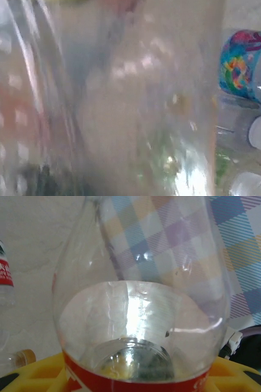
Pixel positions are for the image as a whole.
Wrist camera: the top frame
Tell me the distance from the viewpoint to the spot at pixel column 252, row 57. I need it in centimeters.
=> 33.0 cm.
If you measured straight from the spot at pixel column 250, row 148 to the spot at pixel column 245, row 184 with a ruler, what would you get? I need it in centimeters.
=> 4.4 cm.
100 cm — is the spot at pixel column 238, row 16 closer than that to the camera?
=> Yes.
